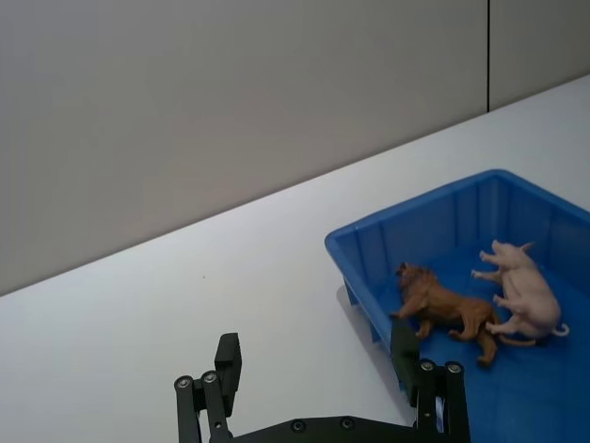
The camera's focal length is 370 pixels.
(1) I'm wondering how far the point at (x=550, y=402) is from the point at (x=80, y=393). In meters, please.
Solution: 0.374 meters.
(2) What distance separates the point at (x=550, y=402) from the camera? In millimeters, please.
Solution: 233 millimeters.
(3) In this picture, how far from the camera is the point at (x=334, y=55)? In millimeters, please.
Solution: 505 millimeters.
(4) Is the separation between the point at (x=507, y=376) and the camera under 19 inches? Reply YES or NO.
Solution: YES.
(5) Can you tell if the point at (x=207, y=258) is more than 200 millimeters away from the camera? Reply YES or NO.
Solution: YES.
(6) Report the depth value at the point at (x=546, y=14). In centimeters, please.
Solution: 55.7 centimeters.
